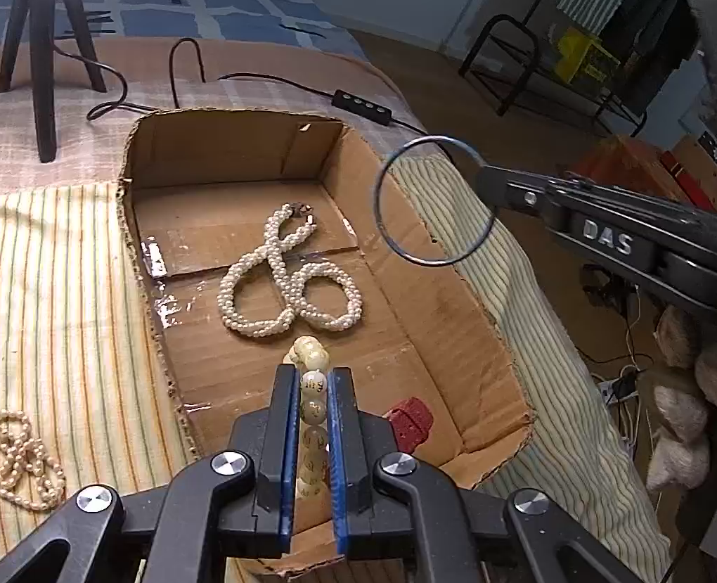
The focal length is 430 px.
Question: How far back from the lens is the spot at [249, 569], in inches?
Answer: 6.5 inches

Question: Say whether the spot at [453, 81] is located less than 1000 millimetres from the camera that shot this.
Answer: No

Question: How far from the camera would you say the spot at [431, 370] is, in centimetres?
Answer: 28.2 centimetres

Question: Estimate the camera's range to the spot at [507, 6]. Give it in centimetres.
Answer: 179.4 centimetres

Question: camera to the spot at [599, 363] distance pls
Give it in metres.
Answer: 0.946 metres

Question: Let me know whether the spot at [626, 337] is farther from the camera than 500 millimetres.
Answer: Yes

